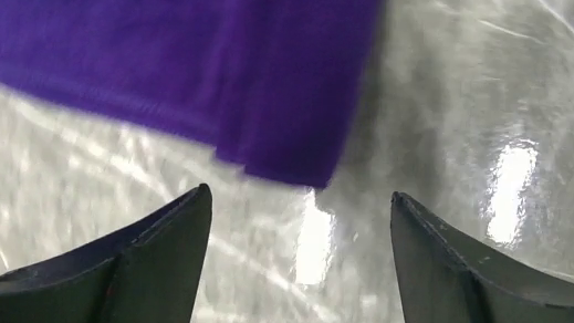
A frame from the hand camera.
The purple towel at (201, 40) closer than 0.2 m to the fingertips? Answer: yep
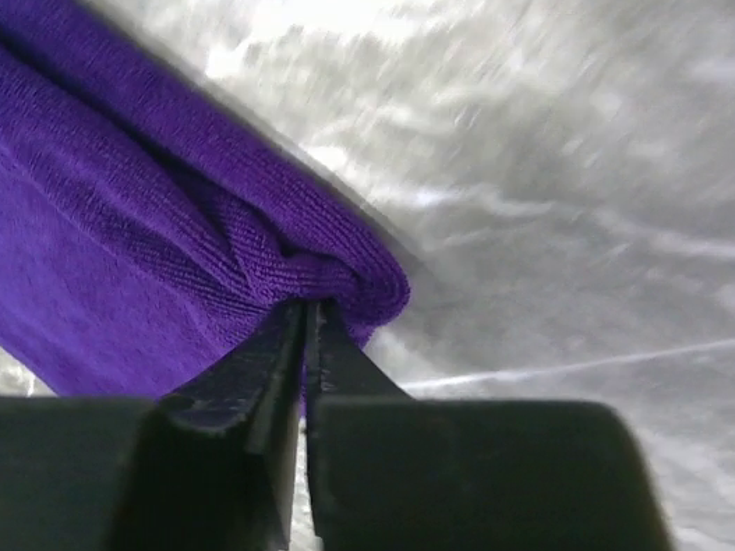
The purple towel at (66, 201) closer than 0.028 m to the fingertips? Answer: nope
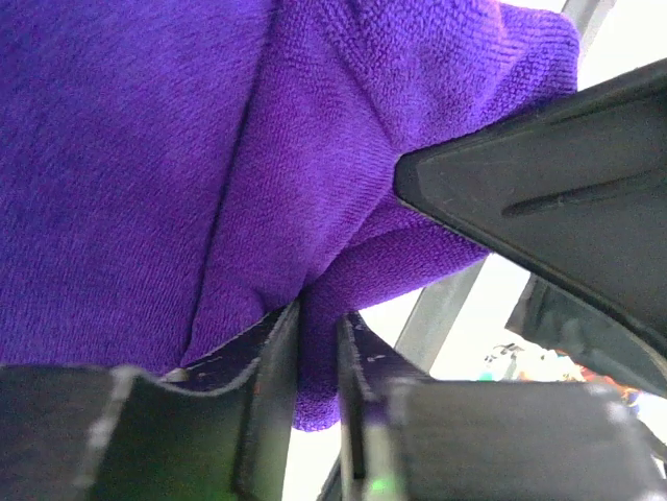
The purple towel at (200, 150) closer than 0.04 m to the fingertips? Answer: nope
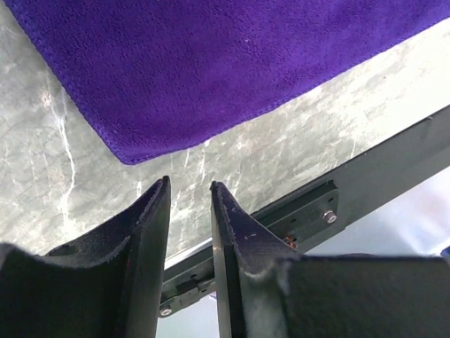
The purple towel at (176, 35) closer than 0.051 m to the fingertips? Answer: nope
